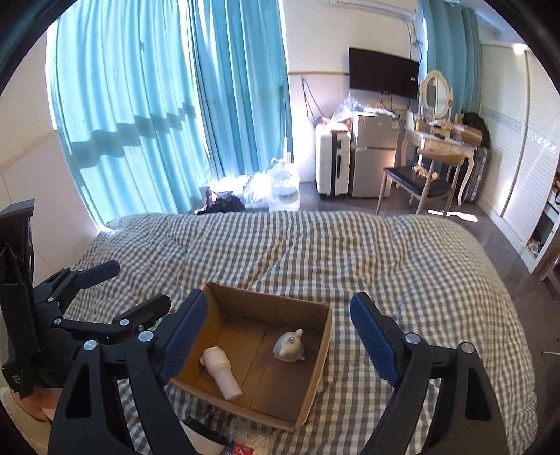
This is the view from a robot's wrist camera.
**Question:** If I'm looking through this camera, how far away is pixel x=164, y=103?
**Answer:** 1.25 m

**Question:** Range to pixel x=212, y=166?
**Answer:** 2.25 m

**Question:** Pixel x=271, y=133 vs pixel x=112, y=286: how much deeper into the scene is the first?
**Answer:** 1.67 m

**Question:** Give the range difference of pixel x=241, y=164 relative to pixel x=267, y=191.
**Answer:** 0.50 m

**Question:** At what distance from the camera does pixel x=150, y=110 appear?
**Answer:** 1.12 m

**Question:** Now find how far pixel x=164, y=103 is from pixel x=212, y=166.
**Answer:** 1.03 m

